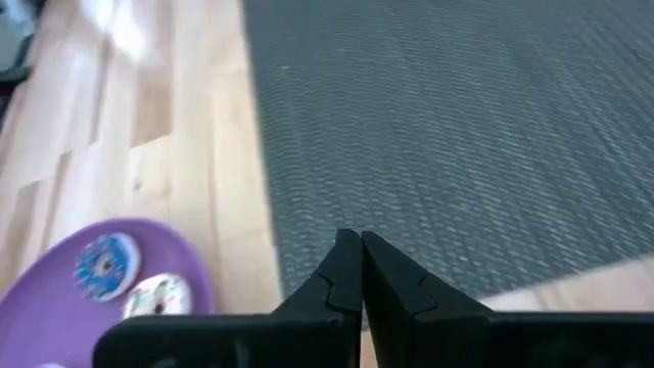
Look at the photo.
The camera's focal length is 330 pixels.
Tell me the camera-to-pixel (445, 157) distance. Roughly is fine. Roughly 24 centimetres.
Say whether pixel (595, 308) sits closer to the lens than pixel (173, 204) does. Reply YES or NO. YES
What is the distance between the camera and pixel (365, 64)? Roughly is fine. About 30 centimetres from the camera.
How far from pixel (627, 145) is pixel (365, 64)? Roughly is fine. I'd say 20 centimetres.
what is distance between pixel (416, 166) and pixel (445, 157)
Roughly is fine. Straight line: 2 centimetres.
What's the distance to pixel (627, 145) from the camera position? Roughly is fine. Roughly 22 centimetres.
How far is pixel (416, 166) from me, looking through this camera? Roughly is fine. Approximately 24 centimetres.
